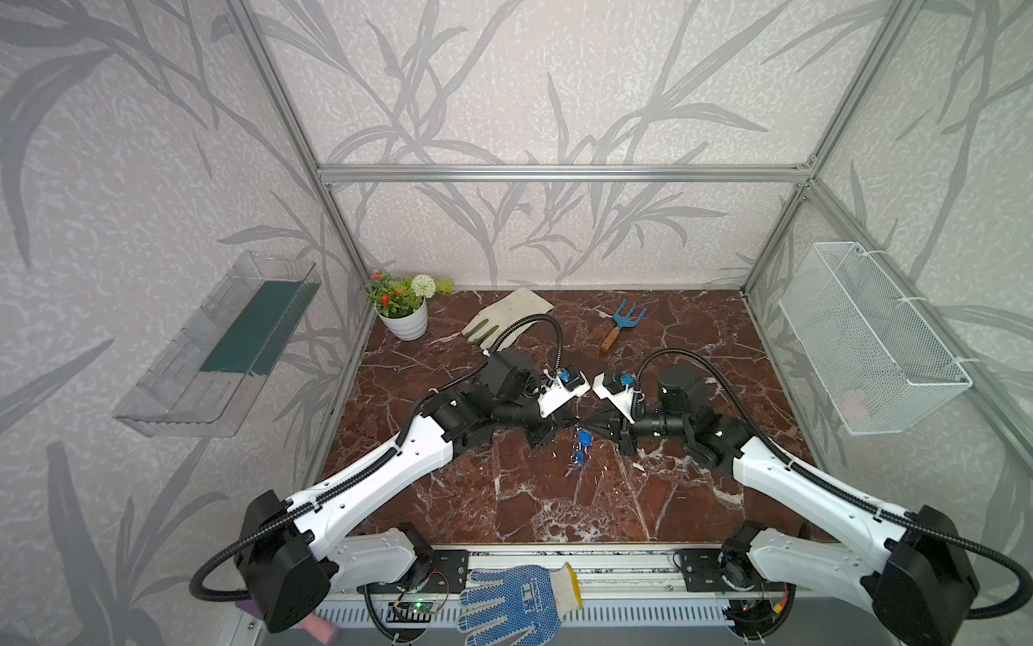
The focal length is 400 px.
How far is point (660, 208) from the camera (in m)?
1.078
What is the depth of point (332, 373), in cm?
107.8
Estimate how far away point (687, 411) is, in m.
0.606
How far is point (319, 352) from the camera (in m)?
1.010
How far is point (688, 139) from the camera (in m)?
0.934
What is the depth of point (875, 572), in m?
0.478
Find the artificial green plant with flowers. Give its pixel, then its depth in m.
(399, 295), 0.997 m
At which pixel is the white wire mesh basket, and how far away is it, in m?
(885, 366), 0.640 m
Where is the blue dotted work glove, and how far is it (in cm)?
(538, 591), 72.5 cm
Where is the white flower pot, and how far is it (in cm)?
(411, 327), 105.9 cm
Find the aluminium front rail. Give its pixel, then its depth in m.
(623, 590), 0.741 m
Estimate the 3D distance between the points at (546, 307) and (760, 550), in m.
0.768
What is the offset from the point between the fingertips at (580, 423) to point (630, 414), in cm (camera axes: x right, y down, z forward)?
7.4, -3.5, -8.2
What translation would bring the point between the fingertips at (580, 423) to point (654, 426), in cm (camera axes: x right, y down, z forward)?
11.5, -1.5, -7.6
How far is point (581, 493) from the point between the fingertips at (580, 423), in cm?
21.7
